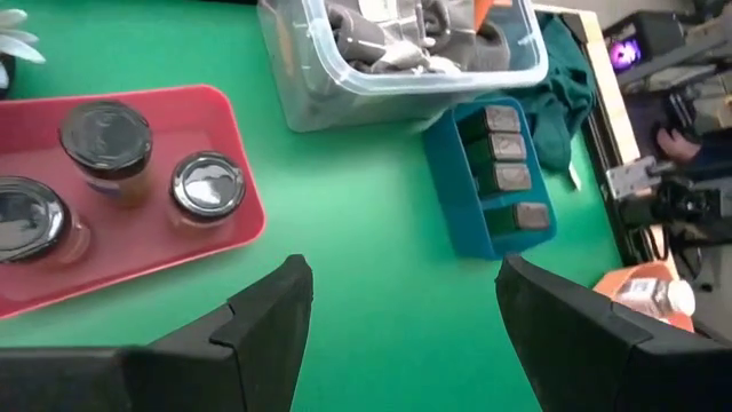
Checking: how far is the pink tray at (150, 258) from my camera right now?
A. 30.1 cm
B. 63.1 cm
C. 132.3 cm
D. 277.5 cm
A. 30.1 cm
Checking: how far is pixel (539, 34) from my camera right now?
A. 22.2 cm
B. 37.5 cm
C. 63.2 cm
B. 37.5 cm
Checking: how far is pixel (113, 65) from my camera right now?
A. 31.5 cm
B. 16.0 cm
A. 31.5 cm
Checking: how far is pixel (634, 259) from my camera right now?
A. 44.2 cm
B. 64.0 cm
B. 64.0 cm
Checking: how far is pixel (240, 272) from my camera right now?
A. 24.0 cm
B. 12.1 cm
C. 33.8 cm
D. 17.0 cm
C. 33.8 cm
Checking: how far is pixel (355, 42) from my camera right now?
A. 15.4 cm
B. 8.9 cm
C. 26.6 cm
C. 26.6 cm
